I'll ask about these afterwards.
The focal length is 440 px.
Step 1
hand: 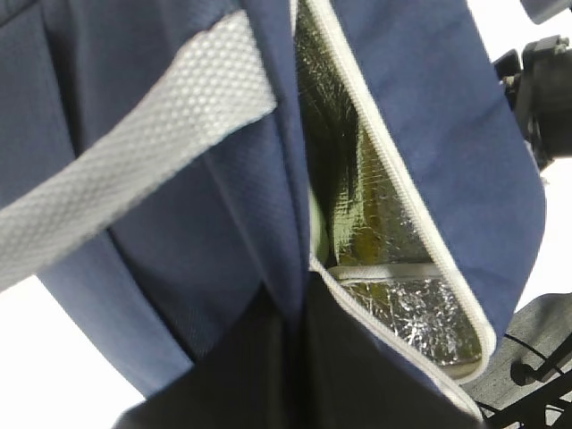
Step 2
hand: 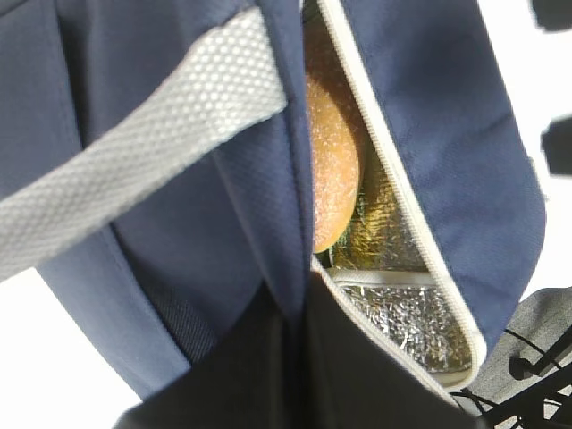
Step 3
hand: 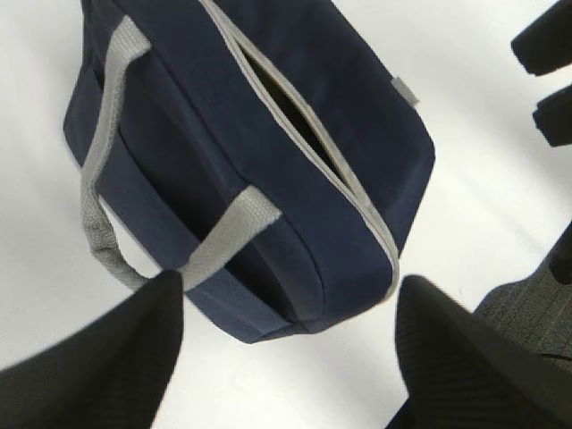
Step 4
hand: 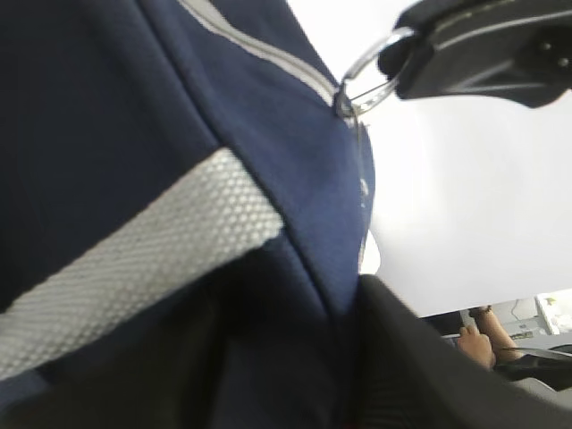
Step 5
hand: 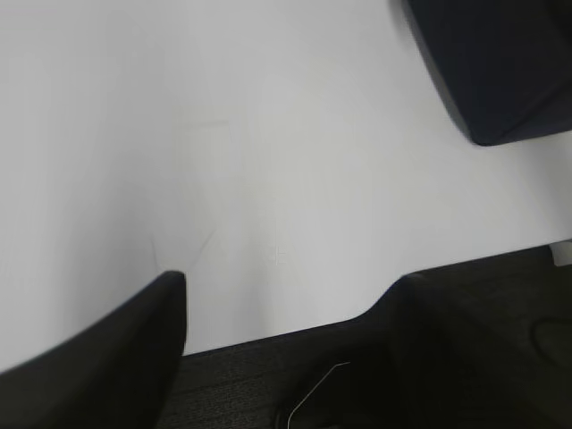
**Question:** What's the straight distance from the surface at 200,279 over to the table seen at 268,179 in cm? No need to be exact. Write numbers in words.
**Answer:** Ten centimetres.

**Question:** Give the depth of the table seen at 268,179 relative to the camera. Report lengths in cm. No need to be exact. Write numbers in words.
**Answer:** Thirty-seven centimetres.

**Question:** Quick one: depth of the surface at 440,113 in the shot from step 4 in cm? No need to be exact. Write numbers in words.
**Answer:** Seventy-one centimetres.

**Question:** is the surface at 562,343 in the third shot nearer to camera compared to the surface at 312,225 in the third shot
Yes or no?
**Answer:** No.

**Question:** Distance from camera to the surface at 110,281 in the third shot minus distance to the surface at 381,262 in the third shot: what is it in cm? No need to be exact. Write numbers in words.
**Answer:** Seventeen centimetres.

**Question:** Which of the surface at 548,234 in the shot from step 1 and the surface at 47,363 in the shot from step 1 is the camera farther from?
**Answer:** The surface at 548,234 in the shot from step 1.

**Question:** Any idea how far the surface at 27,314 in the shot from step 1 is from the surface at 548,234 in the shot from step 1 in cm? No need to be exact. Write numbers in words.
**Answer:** Forty-five centimetres.

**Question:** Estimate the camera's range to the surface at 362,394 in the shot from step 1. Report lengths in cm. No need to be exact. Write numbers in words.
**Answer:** Six centimetres.

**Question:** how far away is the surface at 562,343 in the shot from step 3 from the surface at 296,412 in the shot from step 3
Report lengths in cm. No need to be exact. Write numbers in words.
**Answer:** One hundred twenty-eight centimetres.

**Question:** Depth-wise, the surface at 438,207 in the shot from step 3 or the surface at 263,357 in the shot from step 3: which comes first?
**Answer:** The surface at 263,357 in the shot from step 3.

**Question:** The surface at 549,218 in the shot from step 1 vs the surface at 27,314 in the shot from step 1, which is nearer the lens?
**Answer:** The surface at 27,314 in the shot from step 1.

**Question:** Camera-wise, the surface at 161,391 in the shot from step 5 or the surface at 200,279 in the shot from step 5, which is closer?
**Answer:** The surface at 161,391 in the shot from step 5.

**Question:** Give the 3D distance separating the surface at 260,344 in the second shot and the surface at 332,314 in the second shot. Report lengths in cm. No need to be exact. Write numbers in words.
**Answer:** Two centimetres.

